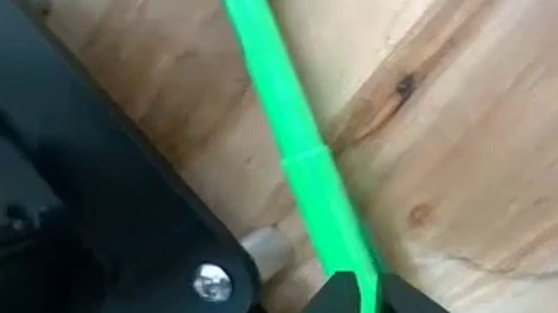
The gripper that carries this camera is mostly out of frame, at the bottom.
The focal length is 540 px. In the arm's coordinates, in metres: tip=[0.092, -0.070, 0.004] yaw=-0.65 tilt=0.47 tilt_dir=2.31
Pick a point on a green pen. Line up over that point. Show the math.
Green pen: at (287, 136)
Going straight down, the gripper lands at: (409, 262)
Gap right in the image ≈ -0.026 m
Gap up in the image ≈ 0.031 m
Image right, in the arm's axes = (cos(yaw), sin(yaw)) = (cos(-0.65), sin(-0.65)) = (0.796, -0.605)
Image up, in the arm's axes = (-sin(yaw), cos(yaw)) = (0.605, 0.796)
Move = gap right × image right + gap up × image up = -0.026 × (0.796, -0.605) + 0.031 × (0.605, 0.796) = (-0.002, 0.040) m
New position = tip + move = (0.092, -0.070) + (-0.002, 0.040) = (0.090, -0.030) m
Distance to move = √((-0.002)² + 0.040²) = 0.040 m
Lined up before the move (within 0.02 m)? 0.040 ≥ 0.02, so no
